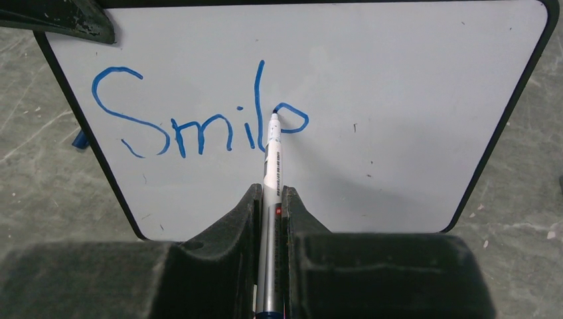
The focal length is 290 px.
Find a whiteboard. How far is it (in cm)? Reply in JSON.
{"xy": [388, 76], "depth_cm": 17.7}
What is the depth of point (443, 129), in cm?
20.0
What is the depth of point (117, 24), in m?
0.157
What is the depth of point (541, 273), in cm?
29.7
